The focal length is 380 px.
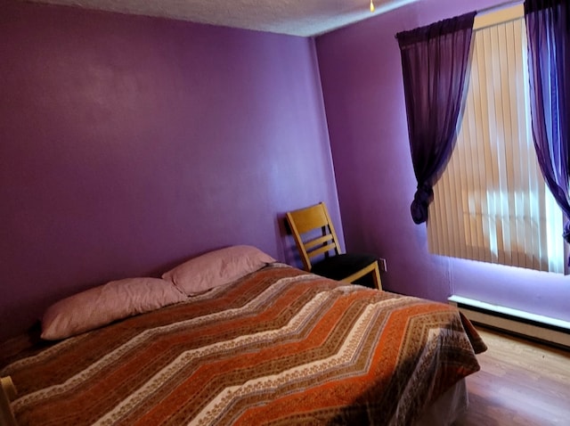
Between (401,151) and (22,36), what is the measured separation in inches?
96.7

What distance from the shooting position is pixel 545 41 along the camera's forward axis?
1.99 meters

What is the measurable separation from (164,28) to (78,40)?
0.53 metres

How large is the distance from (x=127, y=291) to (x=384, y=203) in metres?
2.05

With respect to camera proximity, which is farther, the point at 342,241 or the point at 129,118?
the point at 342,241

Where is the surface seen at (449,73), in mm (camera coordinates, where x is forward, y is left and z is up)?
(2400, -1038, 880)

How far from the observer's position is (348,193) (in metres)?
3.41

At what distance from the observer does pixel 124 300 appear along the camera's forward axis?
2.03 m

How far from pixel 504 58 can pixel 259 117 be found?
5.33 feet

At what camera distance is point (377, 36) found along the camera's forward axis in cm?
284

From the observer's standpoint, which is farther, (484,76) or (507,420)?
(484,76)

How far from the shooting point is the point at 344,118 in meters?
3.22

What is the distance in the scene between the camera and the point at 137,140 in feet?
7.66

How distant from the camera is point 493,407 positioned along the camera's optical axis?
1952 mm

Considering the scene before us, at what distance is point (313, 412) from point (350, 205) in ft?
7.83

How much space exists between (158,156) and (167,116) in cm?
27

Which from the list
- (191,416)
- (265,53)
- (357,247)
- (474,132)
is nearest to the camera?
(191,416)

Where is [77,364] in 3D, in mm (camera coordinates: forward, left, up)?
(1655, 902, -657)

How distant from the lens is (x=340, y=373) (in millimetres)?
1362

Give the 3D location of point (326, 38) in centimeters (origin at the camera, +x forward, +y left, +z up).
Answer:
(316, -34, 145)

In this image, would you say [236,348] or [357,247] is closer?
[236,348]

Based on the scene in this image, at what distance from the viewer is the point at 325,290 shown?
6.75 ft

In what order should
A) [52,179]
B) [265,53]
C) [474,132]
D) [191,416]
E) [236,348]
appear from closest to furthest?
1. [191,416]
2. [236,348]
3. [52,179]
4. [474,132]
5. [265,53]
